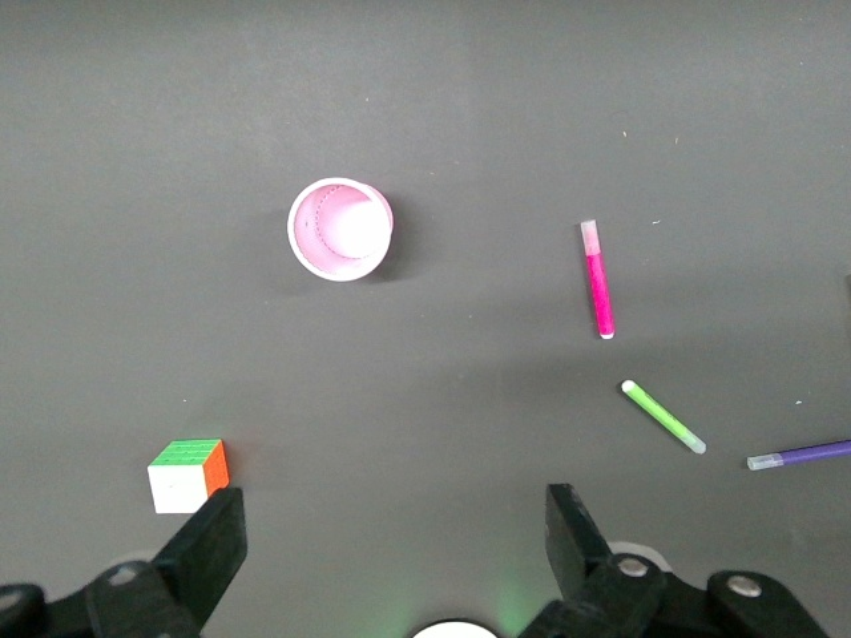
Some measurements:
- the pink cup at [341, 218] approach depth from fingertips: 39.0 cm
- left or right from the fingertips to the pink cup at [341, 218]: Left
